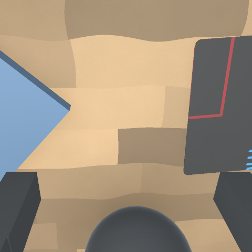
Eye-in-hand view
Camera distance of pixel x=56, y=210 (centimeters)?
Roughly 17 cm from the viewpoint.

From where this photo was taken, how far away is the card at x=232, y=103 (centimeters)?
The card at x=232, y=103 sits about 14 cm away.

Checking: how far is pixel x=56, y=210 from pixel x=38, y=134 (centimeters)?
That's roughly 7 cm.

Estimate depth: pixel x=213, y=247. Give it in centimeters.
Maybe 20 cm.

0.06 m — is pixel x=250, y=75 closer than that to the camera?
No

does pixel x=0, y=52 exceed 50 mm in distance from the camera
Yes

